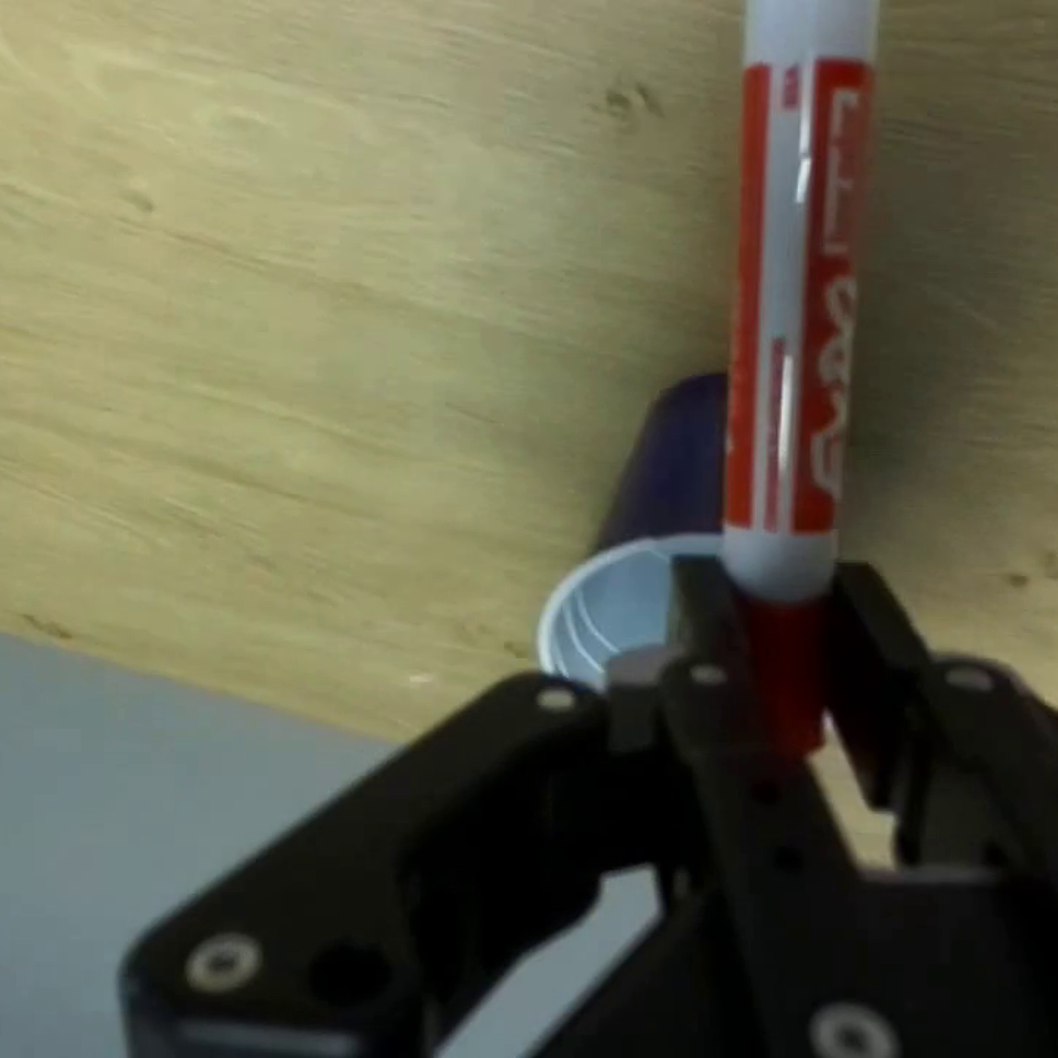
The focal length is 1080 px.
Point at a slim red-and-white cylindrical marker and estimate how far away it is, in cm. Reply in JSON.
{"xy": [776, 413], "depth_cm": 14.9}
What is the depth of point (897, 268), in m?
0.357
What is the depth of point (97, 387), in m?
0.446
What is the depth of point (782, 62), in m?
0.137
